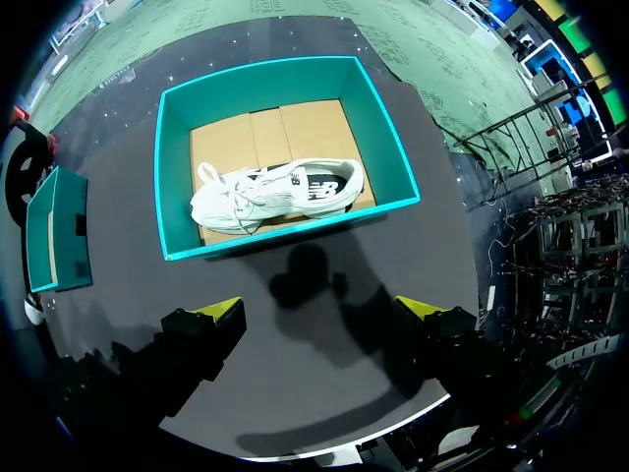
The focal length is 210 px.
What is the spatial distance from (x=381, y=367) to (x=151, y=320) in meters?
0.527

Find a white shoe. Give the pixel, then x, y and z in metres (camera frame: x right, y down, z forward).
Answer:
[276,192], at (-0.058, -0.047, 0.278)

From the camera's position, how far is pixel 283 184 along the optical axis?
0.284 m

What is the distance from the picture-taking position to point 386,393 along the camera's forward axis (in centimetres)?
37.3

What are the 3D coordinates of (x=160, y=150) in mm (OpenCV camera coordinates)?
(-238, -114, 232)

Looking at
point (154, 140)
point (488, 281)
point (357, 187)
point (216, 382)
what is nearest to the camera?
point (357, 187)

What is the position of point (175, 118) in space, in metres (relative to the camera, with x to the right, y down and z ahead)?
(-0.274, -0.207, 0.289)

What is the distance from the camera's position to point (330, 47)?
139.7 cm

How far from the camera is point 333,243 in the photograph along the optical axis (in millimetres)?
394

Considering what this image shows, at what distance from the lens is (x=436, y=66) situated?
5.295 ft

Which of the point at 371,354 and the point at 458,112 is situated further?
the point at 458,112

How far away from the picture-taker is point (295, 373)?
1.151 ft

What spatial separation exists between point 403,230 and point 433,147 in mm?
254

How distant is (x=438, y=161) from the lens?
46.3cm

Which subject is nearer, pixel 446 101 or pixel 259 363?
pixel 259 363

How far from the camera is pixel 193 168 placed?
1.178 feet

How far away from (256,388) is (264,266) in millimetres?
279

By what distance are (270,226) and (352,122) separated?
0.276 meters
